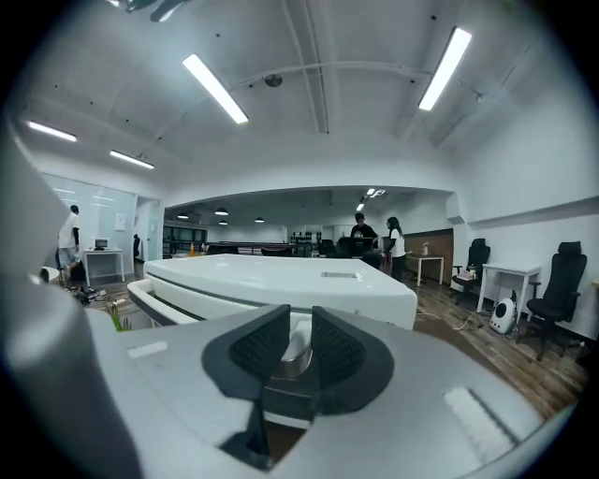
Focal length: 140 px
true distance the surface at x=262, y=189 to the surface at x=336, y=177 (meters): 1.5
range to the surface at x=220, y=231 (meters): 4.7
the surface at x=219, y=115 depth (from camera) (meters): 2.0
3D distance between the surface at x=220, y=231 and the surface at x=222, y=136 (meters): 3.2
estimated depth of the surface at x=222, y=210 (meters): 4.4
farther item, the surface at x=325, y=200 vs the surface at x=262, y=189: surface at x=325, y=200
